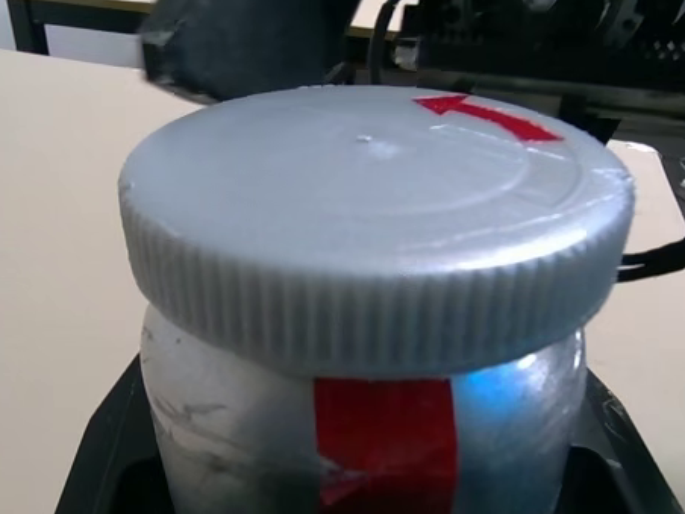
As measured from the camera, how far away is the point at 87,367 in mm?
276

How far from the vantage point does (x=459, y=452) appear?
6.6 centimetres

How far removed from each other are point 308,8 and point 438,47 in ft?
0.135

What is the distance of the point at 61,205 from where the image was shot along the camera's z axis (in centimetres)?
40.4

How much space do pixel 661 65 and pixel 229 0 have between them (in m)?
0.096

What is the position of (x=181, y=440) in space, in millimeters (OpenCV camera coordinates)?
(-20, 23, 71)

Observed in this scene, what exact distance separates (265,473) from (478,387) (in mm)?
26

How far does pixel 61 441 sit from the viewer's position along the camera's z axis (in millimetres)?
236

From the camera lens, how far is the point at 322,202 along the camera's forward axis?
0.212 feet

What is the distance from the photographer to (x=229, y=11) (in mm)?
111

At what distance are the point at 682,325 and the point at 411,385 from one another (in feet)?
1.266

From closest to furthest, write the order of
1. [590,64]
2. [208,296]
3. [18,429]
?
[208,296], [590,64], [18,429]

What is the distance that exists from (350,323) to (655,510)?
4.7 cm

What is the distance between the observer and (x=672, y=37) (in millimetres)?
140

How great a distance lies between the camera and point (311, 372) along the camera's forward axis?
6.0cm

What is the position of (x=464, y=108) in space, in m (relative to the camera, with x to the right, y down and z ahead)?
(0.018, -0.022, 0.091)

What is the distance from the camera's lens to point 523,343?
0.201 feet

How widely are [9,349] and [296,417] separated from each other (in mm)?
265

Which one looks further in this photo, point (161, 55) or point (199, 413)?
point (161, 55)

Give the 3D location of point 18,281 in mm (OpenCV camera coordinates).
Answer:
(-182, 13, 324)

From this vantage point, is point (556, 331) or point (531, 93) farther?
point (531, 93)

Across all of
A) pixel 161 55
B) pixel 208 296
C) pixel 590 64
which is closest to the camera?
pixel 208 296

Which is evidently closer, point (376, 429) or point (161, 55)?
point (376, 429)
